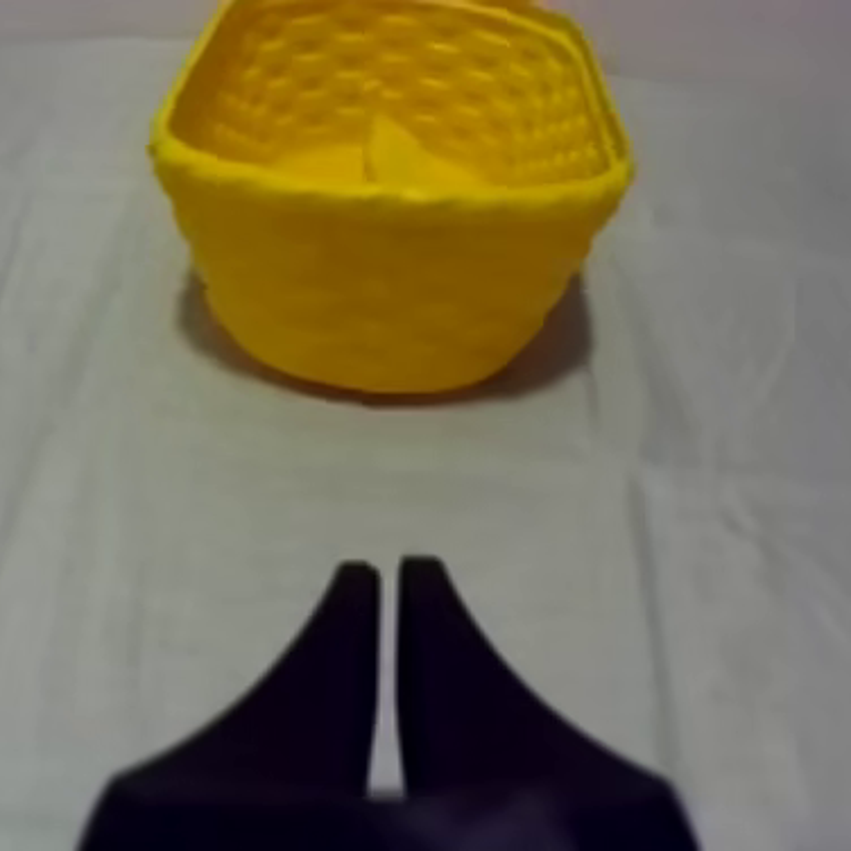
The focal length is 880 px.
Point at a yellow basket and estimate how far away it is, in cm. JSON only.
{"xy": [390, 148], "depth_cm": 47.9}
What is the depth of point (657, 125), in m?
0.56
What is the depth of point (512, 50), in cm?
43.3
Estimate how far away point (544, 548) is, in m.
0.32
